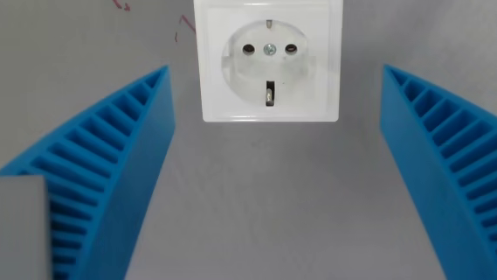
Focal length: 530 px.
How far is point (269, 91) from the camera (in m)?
0.231
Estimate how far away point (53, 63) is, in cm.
27.4
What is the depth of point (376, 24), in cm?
26.4
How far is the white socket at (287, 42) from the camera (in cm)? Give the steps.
Real size ≈ 5.9 cm
Endpoints: (197, 42), (341, 42)
Apparent size = 341 - 197 = 144 px
Distance = focal length * real size / apparent size = 530 * 5.9 / 144 = 21.7 cm
